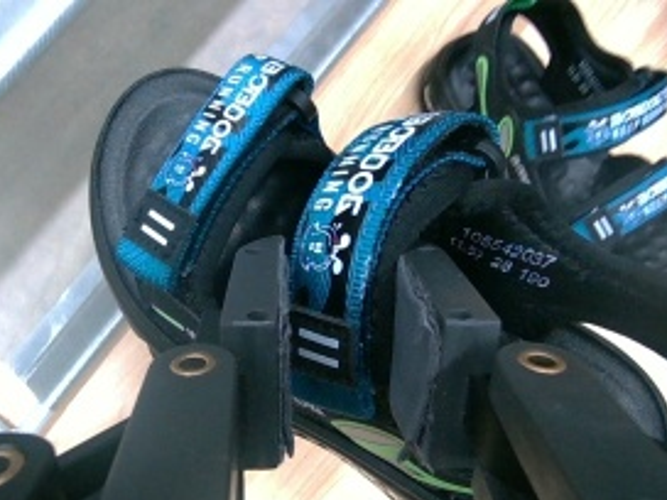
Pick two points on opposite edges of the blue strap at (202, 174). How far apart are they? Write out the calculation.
Actual size ≈ 6.4 cm
Endpoints: (135, 271), (282, 63)
Size in the image = sqrt((282 - 135)^2 + (271 - 63)^2) = 255 px
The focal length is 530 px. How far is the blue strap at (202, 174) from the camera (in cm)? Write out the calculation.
Depth = focal length * actual size / size in the image = 530 * 6.4 / 255 = 13.3 cm
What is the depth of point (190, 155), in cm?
13.0
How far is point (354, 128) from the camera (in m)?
0.339
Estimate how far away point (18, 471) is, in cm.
6.1
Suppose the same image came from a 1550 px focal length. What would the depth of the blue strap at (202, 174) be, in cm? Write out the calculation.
Depth = focal length * actual size / size in the image = 1550 * 6.4 / 255 = 38.9 cm
